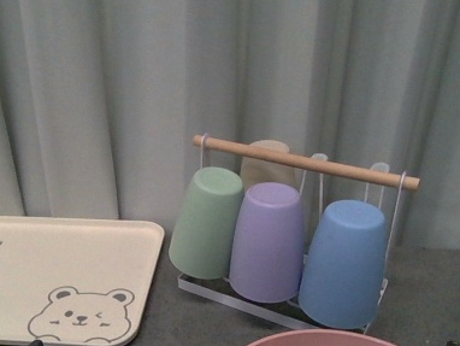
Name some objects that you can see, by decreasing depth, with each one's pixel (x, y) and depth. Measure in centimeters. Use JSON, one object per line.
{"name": "plastic cup", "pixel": [253, 171], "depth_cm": 57.2}
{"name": "plastic cup", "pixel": [202, 234], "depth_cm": 50.2}
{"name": "plastic cup", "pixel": [266, 267], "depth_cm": 47.3}
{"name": "plastic cup", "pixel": [343, 271], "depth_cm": 43.0}

